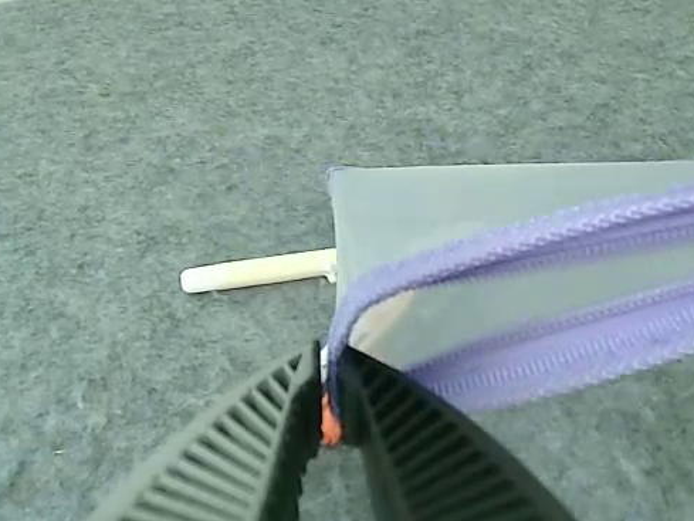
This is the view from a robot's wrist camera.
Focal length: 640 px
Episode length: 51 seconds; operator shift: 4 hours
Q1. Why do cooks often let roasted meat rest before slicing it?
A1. Resting helps the meat keep more of its juices when it is cut.

Q2. I want to know how far the white stick located at column 257, row 271 is from the spot at pixel column 449, row 445. Measure in cm. Just the number.
A2. 19.3

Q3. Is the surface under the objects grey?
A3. Yes, it's grey.

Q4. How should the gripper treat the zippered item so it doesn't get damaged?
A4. Grip it gently by its fabric edge and avoid pulling hard on the zipper.

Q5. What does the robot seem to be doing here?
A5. Gripping or moving a zippered pouch

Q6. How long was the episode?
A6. 51 seconds

